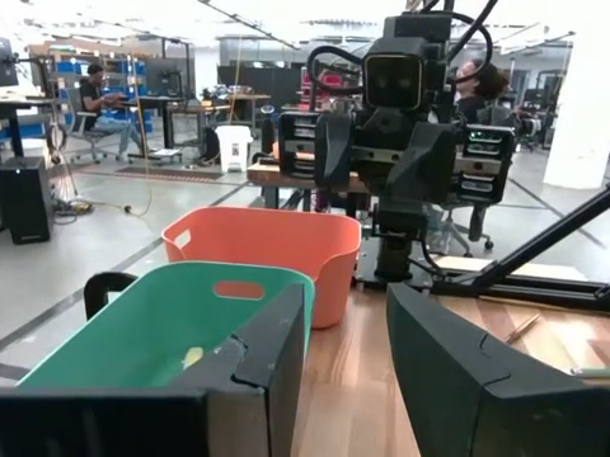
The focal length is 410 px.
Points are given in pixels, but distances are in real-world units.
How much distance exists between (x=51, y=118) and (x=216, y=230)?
5.07 m

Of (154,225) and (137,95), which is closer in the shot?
(154,225)

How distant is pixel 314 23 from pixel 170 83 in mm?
1975

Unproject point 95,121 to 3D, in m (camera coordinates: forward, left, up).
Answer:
(5.384, 2.720, 1.400)

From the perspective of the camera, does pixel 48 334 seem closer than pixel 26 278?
Yes

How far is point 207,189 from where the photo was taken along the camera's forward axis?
4597mm

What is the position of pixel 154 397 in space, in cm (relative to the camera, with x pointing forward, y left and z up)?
(3.4, 1.3, -1.4)

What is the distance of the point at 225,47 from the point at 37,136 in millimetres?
2457

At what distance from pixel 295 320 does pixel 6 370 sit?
2.20 meters

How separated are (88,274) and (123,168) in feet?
10.06

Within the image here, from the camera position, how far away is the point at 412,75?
0.32 m

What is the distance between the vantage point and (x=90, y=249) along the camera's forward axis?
3.06 meters

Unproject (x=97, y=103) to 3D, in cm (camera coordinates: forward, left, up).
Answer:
(514.5, 258.4, 155.9)

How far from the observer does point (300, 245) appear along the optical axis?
69.4 centimetres

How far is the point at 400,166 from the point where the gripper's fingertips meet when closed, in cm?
18.1

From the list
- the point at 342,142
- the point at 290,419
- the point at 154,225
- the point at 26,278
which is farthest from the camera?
the point at 154,225

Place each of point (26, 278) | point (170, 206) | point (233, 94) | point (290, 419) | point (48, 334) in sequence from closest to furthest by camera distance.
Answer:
point (290, 419), point (48, 334), point (26, 278), point (170, 206), point (233, 94)

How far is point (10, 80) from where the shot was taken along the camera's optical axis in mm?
3701

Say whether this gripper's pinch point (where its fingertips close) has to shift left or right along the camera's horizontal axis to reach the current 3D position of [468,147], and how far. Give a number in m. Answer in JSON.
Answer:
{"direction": "right", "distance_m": 0.114}

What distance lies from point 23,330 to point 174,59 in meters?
4.17

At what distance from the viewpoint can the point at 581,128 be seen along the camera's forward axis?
4.50 meters

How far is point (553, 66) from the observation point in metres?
4.81

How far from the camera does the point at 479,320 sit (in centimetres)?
60.5

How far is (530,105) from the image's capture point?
497.3 cm

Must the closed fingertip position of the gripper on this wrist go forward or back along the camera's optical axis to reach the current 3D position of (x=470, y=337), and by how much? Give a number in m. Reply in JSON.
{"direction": "back", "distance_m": 0.036}

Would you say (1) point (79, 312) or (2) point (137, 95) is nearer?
(1) point (79, 312)

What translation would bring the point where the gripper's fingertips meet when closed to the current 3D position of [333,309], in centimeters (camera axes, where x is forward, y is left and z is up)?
(45.4, -2.8, -9.1)
